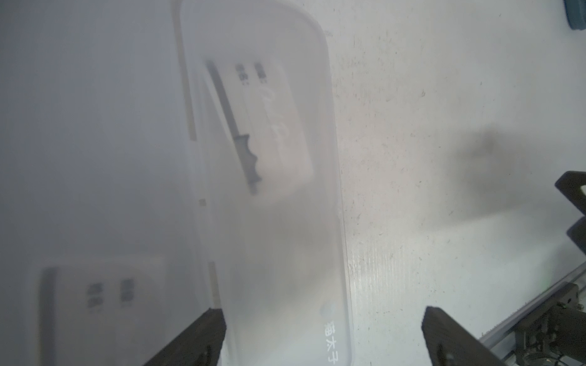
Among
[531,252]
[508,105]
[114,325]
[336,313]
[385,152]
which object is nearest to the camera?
[114,325]

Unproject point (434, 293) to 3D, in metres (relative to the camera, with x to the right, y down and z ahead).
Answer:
(0.137, 0.100, 0.188)

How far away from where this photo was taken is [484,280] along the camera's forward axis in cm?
22.0

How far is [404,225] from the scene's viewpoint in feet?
0.57

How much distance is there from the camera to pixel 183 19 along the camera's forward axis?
118mm

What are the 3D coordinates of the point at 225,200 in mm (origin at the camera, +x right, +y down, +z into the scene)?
(-37, 10, 122)

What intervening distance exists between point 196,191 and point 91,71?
0.210 feet

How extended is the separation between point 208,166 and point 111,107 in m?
0.05

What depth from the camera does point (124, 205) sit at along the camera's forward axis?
0.350ft

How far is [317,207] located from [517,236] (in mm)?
302

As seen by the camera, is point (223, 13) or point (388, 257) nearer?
point (223, 13)

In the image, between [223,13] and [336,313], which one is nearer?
[223,13]

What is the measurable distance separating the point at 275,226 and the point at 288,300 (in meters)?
0.05

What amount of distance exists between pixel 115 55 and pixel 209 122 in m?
0.04

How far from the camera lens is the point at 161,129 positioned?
0.370 feet

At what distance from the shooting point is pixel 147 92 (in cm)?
11.1

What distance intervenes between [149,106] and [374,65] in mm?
153

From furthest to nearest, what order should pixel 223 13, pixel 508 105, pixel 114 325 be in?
pixel 508 105, pixel 223 13, pixel 114 325

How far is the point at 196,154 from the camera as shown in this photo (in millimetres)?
118

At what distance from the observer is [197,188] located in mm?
118

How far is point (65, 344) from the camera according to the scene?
9.7cm

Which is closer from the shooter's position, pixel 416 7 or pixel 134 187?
pixel 134 187

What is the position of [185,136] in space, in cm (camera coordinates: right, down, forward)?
(-5.5, -2.2, 11.7)
